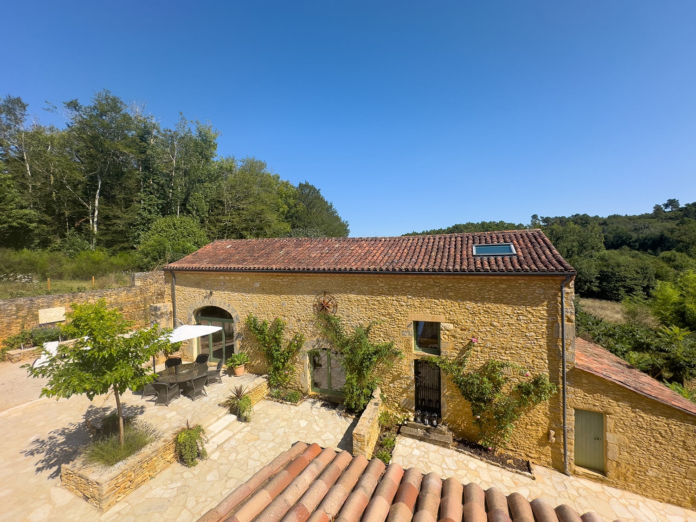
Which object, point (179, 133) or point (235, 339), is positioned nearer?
point (235, 339)

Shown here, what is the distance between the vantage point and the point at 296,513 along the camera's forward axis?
9.40 ft

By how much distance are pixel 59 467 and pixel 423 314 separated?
10254mm

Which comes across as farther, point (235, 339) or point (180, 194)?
point (180, 194)

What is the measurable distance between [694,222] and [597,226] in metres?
12.8

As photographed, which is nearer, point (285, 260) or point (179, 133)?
point (285, 260)

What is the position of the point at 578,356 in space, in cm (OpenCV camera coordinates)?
(702, 290, 795)

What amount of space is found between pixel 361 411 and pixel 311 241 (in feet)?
24.7

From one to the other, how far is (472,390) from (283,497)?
6688mm

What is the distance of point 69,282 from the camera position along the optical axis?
58.4ft

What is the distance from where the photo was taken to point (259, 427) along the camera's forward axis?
8.18 meters

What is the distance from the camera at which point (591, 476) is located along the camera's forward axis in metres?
7.34

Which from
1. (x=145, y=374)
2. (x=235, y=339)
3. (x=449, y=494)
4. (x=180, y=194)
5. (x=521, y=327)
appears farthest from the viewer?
(x=180, y=194)

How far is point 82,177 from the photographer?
22500mm

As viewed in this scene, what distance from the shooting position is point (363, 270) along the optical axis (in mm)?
8930

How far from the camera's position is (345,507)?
299 cm

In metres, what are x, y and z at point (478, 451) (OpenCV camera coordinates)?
(3.89, 5.70, 7.80)

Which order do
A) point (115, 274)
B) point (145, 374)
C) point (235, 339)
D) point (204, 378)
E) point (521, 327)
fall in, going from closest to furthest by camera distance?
point (145, 374) < point (521, 327) < point (204, 378) < point (235, 339) < point (115, 274)

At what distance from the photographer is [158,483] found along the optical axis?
6027 mm

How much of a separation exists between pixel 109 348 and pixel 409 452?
8.07 meters

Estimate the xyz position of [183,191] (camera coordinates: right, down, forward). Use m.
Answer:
(-16.43, -6.95, 26.08)

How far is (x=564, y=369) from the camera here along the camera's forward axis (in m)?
7.21

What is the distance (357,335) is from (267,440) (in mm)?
4047
